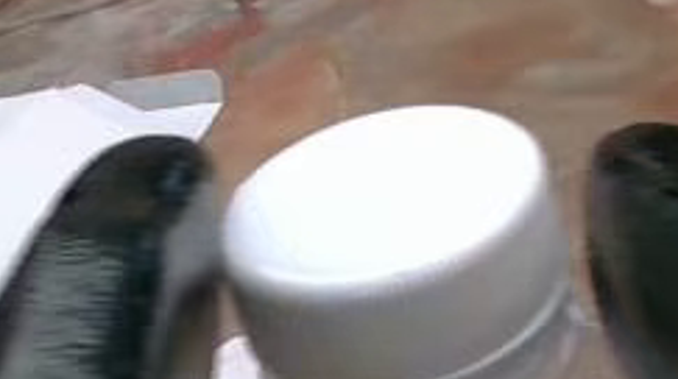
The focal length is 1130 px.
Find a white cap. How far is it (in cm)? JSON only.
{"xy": [397, 246], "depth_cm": 8.1}
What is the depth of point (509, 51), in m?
0.43
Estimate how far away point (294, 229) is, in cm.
8.6
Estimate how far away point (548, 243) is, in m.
0.09
